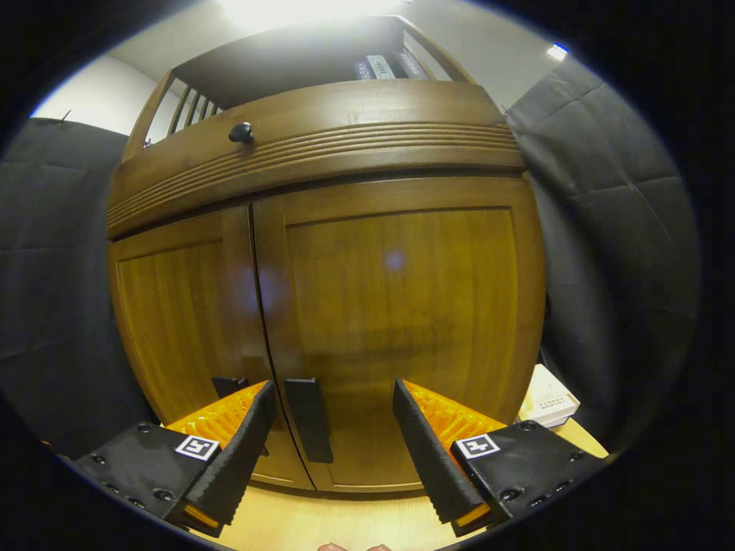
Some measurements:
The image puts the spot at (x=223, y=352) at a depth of 22.0 cm.
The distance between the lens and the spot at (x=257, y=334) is 21.8 cm.
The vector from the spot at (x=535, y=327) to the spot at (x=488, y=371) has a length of 7.1 cm.
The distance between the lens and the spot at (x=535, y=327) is 20.9 cm.
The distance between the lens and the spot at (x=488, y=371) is 21.5 cm.
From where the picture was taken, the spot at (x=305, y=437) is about 21.0 cm away.
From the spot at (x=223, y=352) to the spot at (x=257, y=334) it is 5.5 cm.
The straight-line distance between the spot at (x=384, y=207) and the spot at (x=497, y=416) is 29.8 cm.
